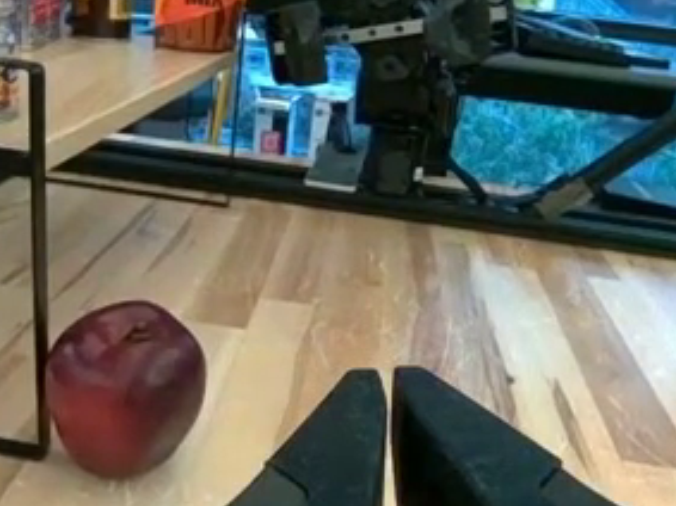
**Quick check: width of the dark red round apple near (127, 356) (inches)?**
It measures about 2.7 inches.

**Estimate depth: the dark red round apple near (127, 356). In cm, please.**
Somewhere near 33.0 centimetres.

